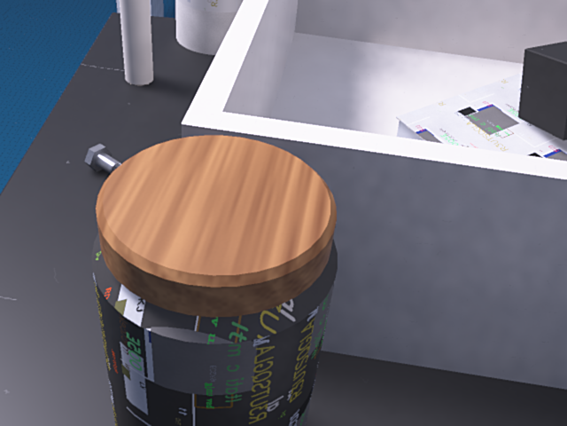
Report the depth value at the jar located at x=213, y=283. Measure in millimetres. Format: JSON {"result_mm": 149}
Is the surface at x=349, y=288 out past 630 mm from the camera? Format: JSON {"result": false}
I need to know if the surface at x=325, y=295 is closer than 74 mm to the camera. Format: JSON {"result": false}
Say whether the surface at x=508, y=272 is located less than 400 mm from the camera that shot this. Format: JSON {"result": true}
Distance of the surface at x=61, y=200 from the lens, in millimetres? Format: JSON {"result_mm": 380}
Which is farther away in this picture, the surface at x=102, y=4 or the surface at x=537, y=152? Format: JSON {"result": "surface at x=102, y=4"}
